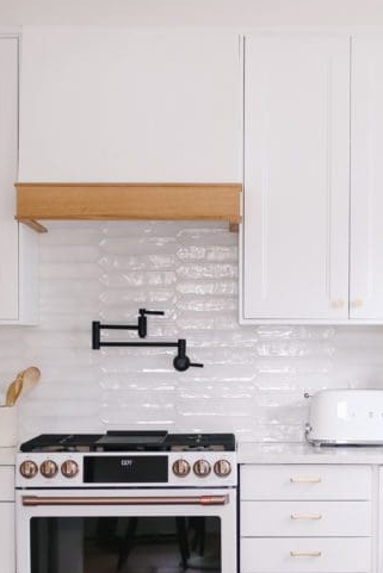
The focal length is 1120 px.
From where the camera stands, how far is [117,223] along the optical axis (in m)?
4.66

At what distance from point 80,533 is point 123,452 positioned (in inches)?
13.3

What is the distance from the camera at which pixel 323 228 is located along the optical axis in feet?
14.2

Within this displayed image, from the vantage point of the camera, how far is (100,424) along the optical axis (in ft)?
15.2

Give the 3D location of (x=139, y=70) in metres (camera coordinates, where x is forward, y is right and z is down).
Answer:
(4.28, -0.20, -0.83)

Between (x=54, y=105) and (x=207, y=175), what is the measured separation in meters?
0.64

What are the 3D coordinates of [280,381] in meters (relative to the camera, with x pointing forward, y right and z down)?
(4.66, 0.37, 0.40)

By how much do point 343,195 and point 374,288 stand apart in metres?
0.38

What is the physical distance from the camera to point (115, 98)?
4.28m

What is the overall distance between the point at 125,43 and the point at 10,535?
1.89 metres

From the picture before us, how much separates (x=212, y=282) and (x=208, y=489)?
931 mm

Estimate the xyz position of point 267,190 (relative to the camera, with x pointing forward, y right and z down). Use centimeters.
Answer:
(434, 30, -38)

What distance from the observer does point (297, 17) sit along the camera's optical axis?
4.21m

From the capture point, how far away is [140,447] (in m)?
4.17

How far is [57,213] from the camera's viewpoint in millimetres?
4226

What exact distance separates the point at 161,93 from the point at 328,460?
152 cm

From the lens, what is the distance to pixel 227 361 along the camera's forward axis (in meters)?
4.66

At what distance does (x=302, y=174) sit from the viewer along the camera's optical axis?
14.2 feet
